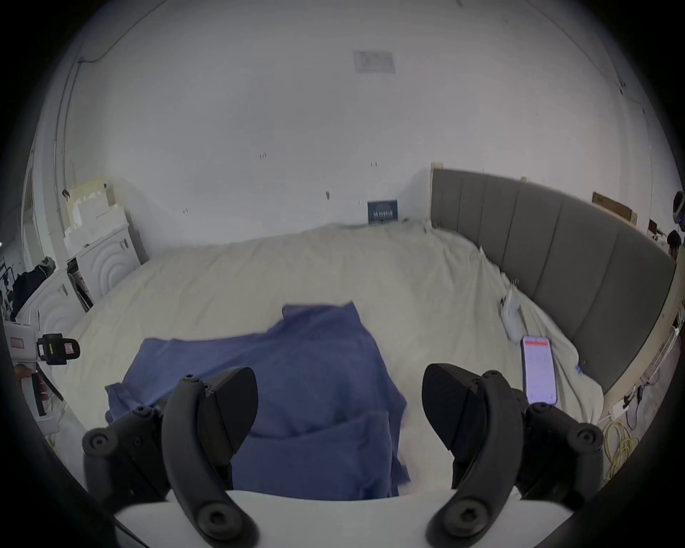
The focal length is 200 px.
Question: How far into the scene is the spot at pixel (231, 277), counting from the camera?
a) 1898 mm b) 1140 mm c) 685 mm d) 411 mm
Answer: c)

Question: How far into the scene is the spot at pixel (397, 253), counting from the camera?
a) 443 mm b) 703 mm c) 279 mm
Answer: b)

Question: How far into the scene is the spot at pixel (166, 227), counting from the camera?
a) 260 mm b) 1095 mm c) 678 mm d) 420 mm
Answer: b)

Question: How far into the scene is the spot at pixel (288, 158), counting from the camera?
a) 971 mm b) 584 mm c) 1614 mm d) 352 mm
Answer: a)

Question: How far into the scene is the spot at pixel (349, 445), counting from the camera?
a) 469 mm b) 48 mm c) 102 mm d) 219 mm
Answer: d)

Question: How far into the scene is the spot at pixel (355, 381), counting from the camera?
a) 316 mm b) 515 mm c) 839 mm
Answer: a)

